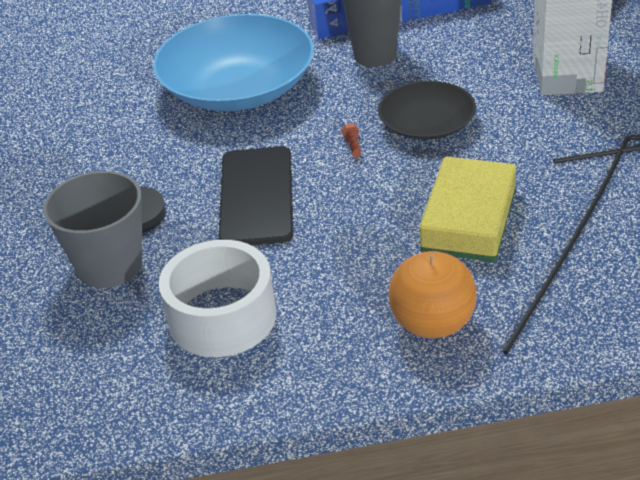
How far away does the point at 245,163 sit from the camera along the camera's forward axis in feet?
3.723

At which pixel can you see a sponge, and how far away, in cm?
[468,209], 101.6 cm

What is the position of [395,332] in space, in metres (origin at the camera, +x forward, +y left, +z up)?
(0.953, -0.063, -0.077)

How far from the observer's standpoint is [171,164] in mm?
1158

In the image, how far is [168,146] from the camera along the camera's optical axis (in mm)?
1182

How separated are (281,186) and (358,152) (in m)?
0.088

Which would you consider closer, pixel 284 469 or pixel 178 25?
pixel 178 25

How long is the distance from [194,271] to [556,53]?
0.445m

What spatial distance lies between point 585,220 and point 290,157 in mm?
296

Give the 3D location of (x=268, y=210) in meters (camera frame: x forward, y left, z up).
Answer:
(1.076, 0.048, 0.028)

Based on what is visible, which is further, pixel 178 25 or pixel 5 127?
pixel 178 25

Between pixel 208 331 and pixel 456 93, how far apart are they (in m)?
0.413

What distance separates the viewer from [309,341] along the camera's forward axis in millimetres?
953

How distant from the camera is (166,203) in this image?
43.71 inches

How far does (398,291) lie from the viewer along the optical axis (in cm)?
91.5

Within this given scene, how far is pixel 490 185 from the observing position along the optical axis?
1.039 m

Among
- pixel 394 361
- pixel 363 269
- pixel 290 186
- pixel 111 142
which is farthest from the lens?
pixel 111 142

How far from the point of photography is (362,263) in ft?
3.350

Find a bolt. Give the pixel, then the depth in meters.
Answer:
[352, 139], 1.144 meters
